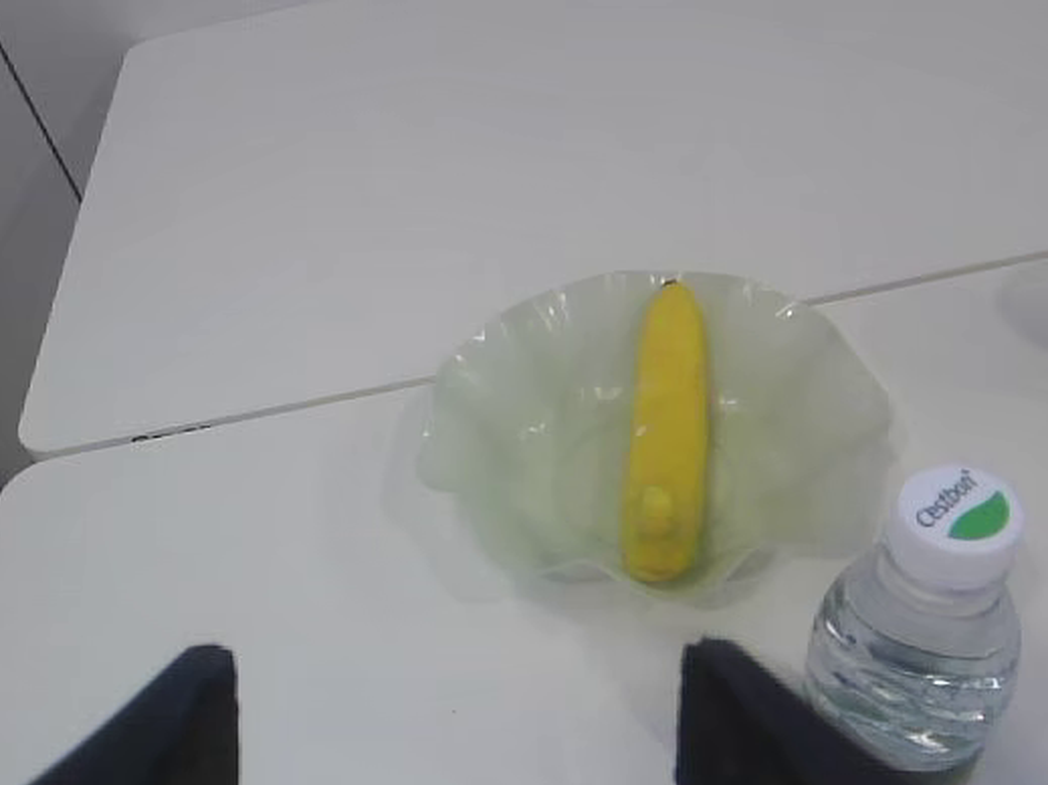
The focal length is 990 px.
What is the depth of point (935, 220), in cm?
61.0
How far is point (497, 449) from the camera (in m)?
0.52
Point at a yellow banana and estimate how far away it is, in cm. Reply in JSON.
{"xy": [663, 505], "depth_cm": 38.9}
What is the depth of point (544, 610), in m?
0.47
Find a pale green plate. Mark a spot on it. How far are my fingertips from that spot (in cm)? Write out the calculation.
Where the fingertips would meet: pixel (459, 745), depth ≈ 12.0 cm
Pale green plate: pixel (528, 428), depth ≈ 53.9 cm
Forward = object depth - fingertip depth = 53.9 - 12.0 = 41.9 cm
Right of the fingertips ≈ 4.7 cm
Down from the fingertips ≈ -4.8 cm
Total distance = √(forward² + right² + down²) = √(41.9² + 4.7² + (-4.8)²) = 42.4 cm
